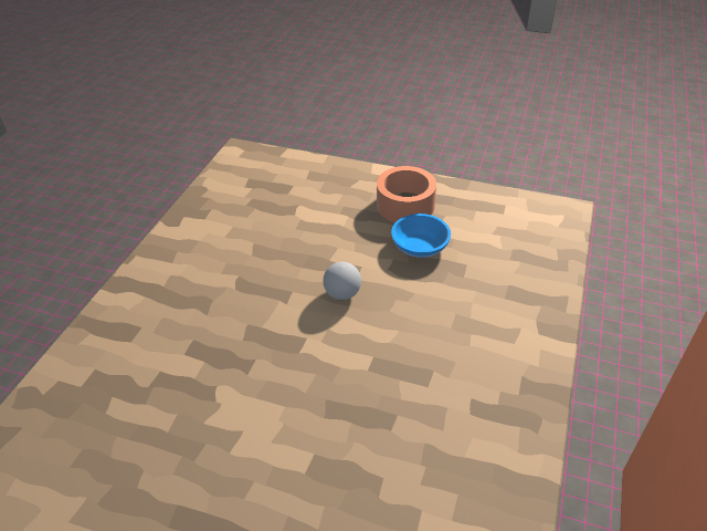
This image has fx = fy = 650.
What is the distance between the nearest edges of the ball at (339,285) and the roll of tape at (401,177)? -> Roughly 160 millimetres
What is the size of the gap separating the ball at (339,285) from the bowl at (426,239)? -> Roughly 89 millimetres
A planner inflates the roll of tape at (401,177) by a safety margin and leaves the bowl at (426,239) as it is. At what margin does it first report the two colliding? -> Roughly 10 millimetres
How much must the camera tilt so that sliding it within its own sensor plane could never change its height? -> Roughly 46°
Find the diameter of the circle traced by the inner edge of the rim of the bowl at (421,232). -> Roughly 85 millimetres
